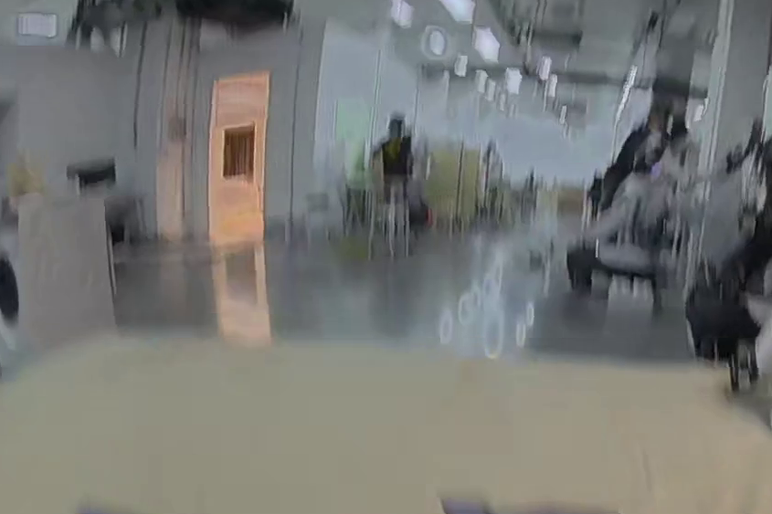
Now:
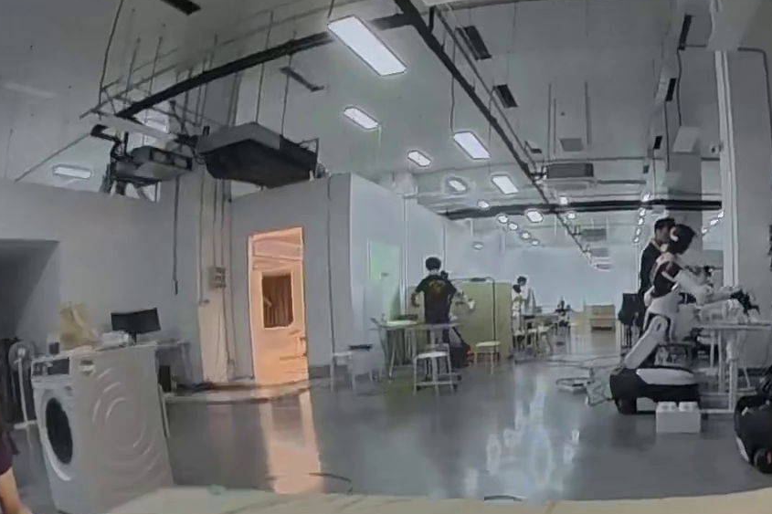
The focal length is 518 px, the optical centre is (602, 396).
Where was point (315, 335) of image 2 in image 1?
[274, 190]
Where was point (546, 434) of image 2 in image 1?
[500, 305]
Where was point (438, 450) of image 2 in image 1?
[389, 314]
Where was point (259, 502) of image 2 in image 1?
[190, 347]
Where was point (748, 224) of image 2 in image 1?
[732, 117]
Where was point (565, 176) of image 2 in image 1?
[550, 44]
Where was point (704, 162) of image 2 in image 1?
[698, 50]
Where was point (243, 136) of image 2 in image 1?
out of view
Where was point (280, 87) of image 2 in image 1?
out of view
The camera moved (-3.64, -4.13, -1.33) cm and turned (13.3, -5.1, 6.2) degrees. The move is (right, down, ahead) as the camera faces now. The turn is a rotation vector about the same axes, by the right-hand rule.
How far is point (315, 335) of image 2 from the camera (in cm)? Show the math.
In image 1: (274, 190)
Lens distortion: too large to triangulate
Estimated depth ≈ 651.4 cm
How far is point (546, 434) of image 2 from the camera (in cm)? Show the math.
In image 1: (500, 305)
Lens distortion: small
Corrected for the turn = (500, 305) rotated by (-13.3, 5.1, -6.2) degrees = (546, 435)
Shift in y = 435 − 434 = 1 px, too small to triangulate
Estimated depth ≈ 372.8 cm
